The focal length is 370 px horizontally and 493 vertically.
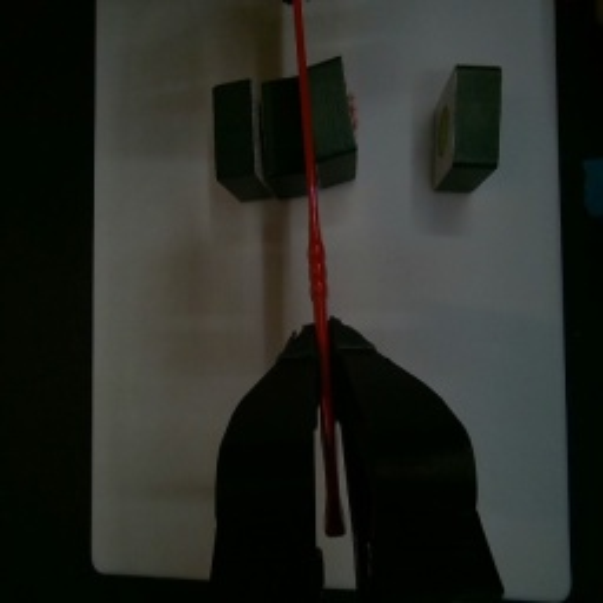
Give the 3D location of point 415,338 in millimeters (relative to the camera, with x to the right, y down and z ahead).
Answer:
(64, 15, 207)

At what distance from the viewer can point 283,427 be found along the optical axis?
79 millimetres

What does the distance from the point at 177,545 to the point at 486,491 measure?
0.573 ft

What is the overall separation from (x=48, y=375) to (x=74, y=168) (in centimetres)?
10.0

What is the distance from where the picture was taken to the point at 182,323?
222 millimetres

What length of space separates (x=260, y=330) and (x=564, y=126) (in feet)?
0.636

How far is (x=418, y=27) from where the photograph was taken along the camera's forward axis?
219 millimetres

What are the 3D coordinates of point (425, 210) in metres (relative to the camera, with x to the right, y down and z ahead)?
(0.071, -0.039, 0.212)

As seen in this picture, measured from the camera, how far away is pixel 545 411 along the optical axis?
0.198 m

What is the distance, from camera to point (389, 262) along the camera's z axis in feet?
0.694

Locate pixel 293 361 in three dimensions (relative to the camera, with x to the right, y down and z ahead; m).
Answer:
(-0.002, 0.013, 0.109)

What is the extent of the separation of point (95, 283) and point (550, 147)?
0.276 metres

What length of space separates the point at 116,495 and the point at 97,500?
0.012 metres

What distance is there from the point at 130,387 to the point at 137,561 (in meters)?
0.076

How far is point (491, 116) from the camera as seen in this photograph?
168 millimetres

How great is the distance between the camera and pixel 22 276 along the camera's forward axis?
0.771 feet

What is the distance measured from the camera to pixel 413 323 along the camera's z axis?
0.208 m

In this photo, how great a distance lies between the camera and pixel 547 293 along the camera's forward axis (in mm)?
202
